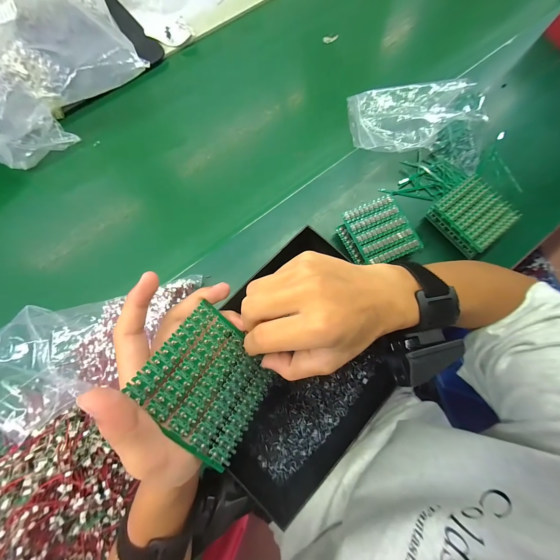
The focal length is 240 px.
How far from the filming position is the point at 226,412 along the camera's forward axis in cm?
17.5

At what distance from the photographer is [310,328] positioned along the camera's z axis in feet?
0.459

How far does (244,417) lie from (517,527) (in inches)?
8.04

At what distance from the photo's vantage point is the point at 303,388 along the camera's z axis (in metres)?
0.259

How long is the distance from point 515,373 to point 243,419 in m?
0.244

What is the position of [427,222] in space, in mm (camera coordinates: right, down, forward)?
(226, -88, 364)

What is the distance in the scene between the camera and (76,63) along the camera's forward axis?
34.8 cm

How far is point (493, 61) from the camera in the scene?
0.468 m

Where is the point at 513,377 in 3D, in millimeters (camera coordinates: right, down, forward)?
(211, 88, 216)

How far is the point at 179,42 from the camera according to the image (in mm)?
473

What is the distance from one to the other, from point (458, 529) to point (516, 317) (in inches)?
7.51

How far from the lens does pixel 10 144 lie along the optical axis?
39.2 centimetres

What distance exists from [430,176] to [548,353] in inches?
11.67

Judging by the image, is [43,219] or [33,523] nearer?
[33,523]

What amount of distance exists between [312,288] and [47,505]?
0.355 m

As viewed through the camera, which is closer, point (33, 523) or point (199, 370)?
point (199, 370)

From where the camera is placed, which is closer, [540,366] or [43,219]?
[540,366]

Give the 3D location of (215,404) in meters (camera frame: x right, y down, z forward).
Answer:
(-0.046, 0.090, 0.172)

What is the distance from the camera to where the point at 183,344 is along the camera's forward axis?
169mm

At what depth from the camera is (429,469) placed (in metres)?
0.256

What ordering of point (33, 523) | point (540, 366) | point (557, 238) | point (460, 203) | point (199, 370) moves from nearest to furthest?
point (199, 370), point (540, 366), point (33, 523), point (460, 203), point (557, 238)

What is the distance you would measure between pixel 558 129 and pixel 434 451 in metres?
0.589

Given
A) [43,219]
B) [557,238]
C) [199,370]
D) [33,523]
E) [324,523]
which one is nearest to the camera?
[199,370]
